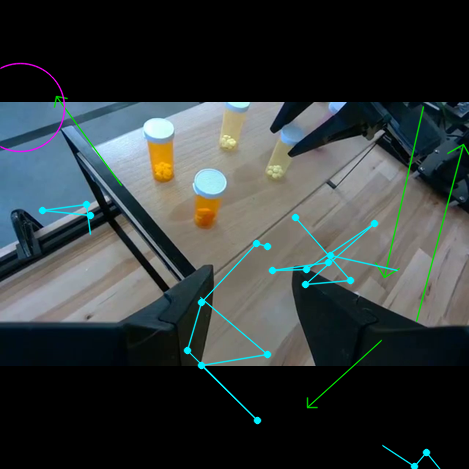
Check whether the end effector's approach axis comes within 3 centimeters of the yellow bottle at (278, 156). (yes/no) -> no
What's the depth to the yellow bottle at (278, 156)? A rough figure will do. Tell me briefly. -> It's 26 centimeters away.
